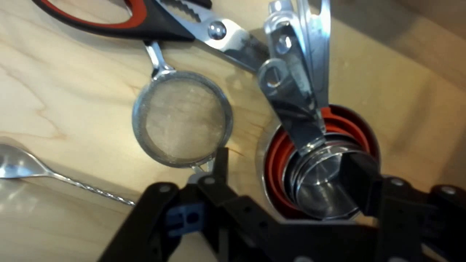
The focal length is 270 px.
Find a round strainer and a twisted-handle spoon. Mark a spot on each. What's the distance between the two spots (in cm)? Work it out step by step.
Round strainer: at (184, 118), depth ≈ 21.5 cm
Twisted-handle spoon: at (15, 161), depth ≈ 20.1 cm
Offset in the image plane ≈ 12.9 cm
Depth offset = 21.5 - 20.1 = 1.4 cm
Total distance = √(offset in the image plane² + depth offset²) = √(12.9² + 1.4²) = 13.0 cm
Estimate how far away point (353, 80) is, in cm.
21.8
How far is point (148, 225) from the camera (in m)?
0.090
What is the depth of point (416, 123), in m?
0.231
